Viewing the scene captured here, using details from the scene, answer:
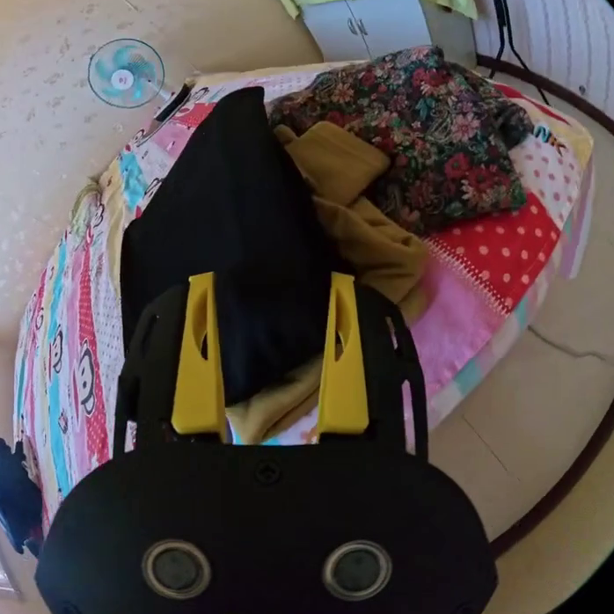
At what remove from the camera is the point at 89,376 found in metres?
0.42

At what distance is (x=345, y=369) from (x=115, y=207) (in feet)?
3.20

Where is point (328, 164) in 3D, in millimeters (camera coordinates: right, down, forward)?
(26, -142, 223)

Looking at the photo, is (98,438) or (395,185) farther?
(98,438)

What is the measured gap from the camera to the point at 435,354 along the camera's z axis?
0.19 metres

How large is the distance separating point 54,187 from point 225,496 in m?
1.77

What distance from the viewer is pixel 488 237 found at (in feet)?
0.61

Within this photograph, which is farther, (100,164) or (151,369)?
(100,164)

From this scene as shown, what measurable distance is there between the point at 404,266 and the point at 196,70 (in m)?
1.48

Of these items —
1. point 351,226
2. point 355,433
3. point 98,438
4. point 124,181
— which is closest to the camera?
point 355,433

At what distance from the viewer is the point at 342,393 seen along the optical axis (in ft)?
0.24

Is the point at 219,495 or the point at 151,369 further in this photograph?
the point at 151,369

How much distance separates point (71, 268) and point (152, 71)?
0.99 m

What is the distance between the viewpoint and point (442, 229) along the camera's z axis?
0.21 meters

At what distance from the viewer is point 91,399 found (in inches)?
15.33

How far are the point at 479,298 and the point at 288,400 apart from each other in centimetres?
17.9

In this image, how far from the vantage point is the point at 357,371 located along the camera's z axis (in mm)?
78

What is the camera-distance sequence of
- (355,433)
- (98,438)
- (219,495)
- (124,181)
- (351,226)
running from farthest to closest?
(124,181) > (98,438) > (351,226) > (355,433) > (219,495)

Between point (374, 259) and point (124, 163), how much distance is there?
1284mm

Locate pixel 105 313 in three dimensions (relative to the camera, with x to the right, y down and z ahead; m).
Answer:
(-0.461, 0.027, 0.447)

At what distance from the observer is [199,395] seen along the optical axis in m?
0.07

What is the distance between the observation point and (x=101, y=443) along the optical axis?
1.074 feet

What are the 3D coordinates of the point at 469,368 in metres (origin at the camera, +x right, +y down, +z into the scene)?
(0.131, 0.051, 0.176)
